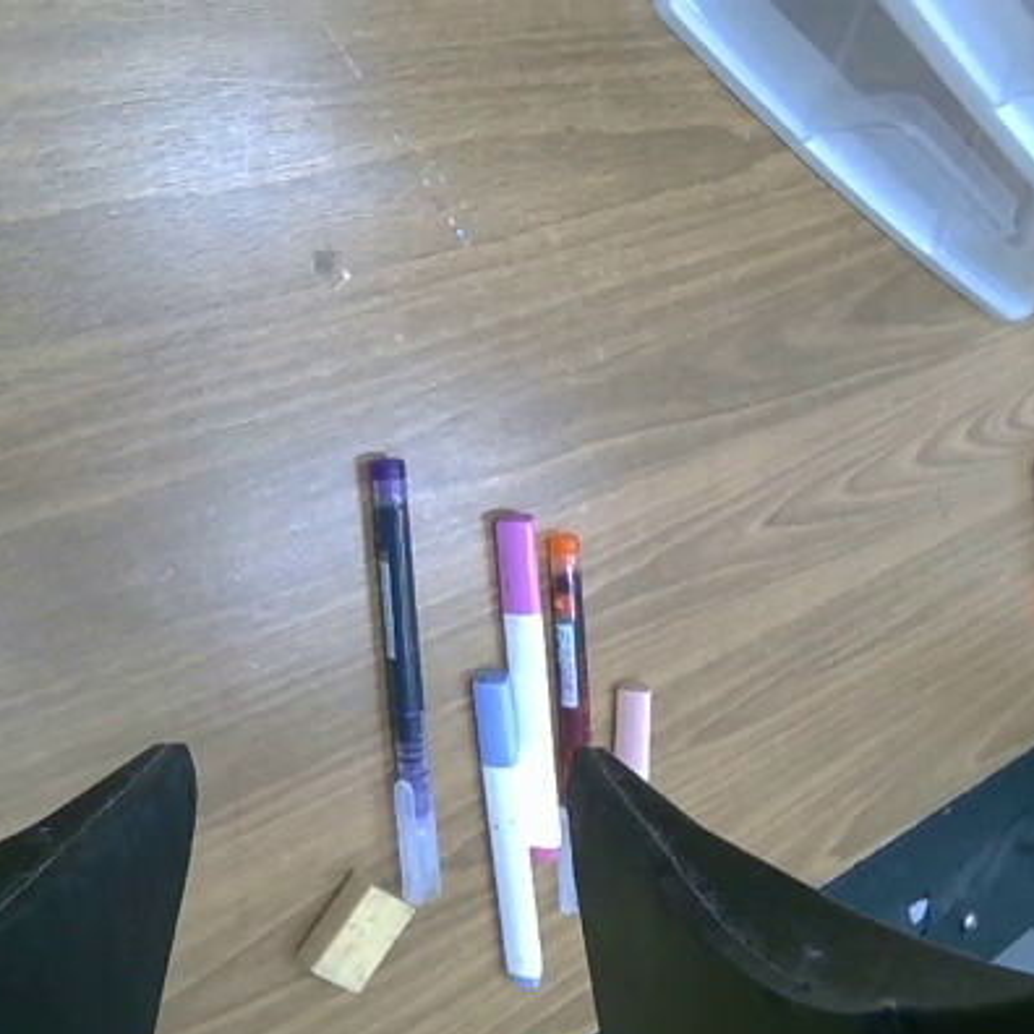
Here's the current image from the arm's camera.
Is there a tan eraser in this image?
Answer: yes
